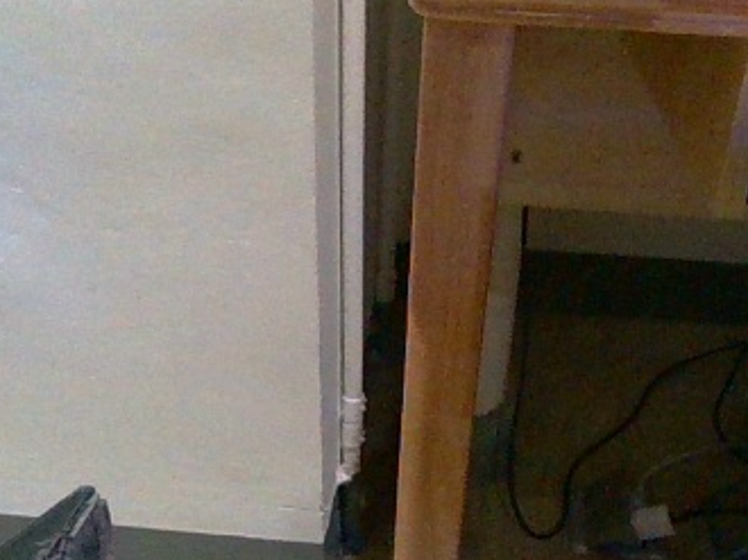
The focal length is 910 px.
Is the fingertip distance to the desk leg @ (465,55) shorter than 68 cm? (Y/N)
Y
